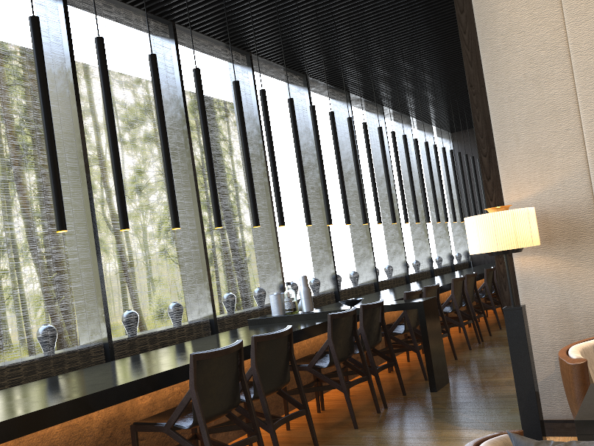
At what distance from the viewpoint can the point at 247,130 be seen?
8.01 m

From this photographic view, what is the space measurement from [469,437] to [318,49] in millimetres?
5796

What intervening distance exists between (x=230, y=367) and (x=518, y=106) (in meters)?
2.25

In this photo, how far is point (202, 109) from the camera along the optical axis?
509cm

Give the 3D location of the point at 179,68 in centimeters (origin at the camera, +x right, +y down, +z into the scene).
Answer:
(-124, -162, 689)

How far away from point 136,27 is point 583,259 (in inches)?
200

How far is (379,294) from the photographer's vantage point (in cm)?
853

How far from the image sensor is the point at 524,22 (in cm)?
389

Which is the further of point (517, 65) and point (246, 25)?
point (246, 25)

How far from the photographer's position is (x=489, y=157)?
3.98m

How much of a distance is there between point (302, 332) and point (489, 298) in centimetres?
489

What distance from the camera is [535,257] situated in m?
3.86

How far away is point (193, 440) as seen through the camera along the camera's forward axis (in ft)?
12.3

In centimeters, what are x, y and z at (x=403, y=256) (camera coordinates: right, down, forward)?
(195, 62, 1198)

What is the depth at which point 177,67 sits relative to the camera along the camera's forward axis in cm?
690

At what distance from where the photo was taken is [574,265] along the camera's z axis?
3758mm

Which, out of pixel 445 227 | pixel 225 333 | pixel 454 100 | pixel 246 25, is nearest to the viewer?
pixel 225 333

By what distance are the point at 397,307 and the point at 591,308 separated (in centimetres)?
204

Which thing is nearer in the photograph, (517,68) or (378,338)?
(517,68)

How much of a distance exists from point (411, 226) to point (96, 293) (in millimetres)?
8293

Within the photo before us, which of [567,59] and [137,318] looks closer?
[567,59]

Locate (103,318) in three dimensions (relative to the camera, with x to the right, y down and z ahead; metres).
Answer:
(-1.63, 0.81, 5.41)

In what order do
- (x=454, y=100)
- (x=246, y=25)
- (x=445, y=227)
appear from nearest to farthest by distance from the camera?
(x=246, y=25)
(x=454, y=100)
(x=445, y=227)
